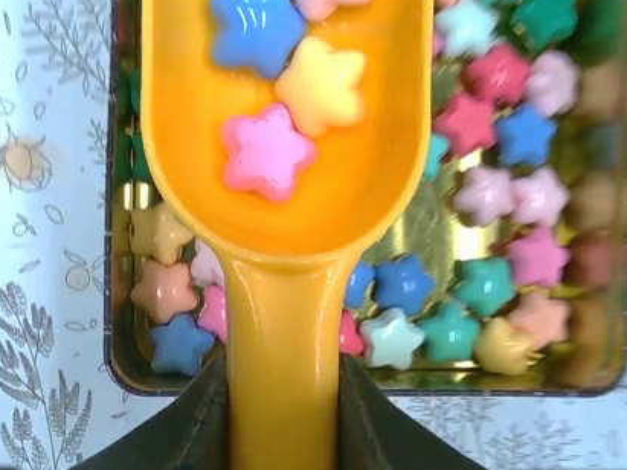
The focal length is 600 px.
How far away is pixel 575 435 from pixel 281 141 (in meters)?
0.20

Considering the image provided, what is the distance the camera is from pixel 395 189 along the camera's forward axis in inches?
4.74

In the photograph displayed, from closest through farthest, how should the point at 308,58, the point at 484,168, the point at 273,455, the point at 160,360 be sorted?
the point at 273,455 → the point at 308,58 → the point at 160,360 → the point at 484,168

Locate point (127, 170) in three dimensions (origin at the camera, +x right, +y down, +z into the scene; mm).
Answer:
(-62, -22, 201)

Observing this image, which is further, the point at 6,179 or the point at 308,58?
the point at 6,179

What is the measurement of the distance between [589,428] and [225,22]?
22.3 centimetres

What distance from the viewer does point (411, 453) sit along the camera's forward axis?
0.08 metres

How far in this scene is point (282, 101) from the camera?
0.14 meters

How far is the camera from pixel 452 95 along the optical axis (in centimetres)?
23.4

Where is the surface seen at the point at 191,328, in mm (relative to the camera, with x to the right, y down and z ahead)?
(-44, 34, 213)

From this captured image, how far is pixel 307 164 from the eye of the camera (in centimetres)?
13.1

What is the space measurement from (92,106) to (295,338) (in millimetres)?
159

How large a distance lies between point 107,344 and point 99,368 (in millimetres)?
57

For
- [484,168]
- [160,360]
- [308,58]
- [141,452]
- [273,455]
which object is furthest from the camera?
[484,168]

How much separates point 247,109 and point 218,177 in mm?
18

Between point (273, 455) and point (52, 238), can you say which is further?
point (52, 238)

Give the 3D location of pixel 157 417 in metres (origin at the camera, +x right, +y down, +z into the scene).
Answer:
(-0.026, 0.031, 0.099)

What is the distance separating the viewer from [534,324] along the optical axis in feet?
0.75

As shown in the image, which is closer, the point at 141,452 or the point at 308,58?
the point at 141,452

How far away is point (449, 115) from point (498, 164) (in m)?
0.03

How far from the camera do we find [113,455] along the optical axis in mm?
82

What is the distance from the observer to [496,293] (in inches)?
9.09

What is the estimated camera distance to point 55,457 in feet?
0.73
